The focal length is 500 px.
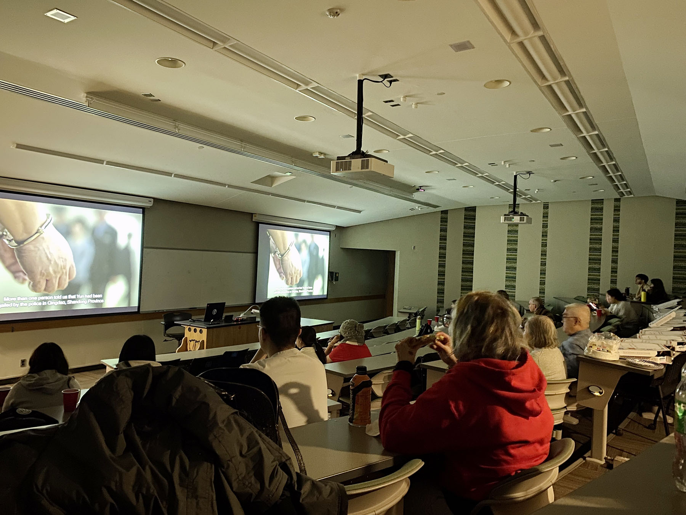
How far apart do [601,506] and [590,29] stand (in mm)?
3370

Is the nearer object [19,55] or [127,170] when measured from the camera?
[19,55]

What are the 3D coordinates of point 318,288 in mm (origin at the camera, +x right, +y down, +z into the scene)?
(-668, 833, 13477)

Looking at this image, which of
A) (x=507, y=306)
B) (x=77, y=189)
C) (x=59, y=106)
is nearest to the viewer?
(x=507, y=306)

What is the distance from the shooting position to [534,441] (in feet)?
6.64

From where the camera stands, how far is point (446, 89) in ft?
15.3

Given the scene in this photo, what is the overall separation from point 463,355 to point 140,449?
4.80 ft

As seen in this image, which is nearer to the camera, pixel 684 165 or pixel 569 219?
pixel 684 165

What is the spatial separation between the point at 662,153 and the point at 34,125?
7862 millimetres

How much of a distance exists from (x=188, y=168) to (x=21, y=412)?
5.91m

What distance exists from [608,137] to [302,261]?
8.17m

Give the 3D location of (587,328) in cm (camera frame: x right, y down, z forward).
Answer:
(243, 71, 493)

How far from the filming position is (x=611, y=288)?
11086mm

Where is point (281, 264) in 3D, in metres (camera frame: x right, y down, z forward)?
(-1.52, 0.17, 12.21)

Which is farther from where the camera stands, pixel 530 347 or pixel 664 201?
pixel 664 201

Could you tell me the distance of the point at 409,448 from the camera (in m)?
1.93

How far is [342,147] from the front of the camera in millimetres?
7086

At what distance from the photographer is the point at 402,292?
1418 centimetres

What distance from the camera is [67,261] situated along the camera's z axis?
26.0 ft

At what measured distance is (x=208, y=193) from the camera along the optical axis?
9.23 m

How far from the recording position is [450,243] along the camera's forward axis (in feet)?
44.4

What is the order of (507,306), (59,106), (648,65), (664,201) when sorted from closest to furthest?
(507,306)
(648,65)
(59,106)
(664,201)

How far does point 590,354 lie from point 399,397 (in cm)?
292
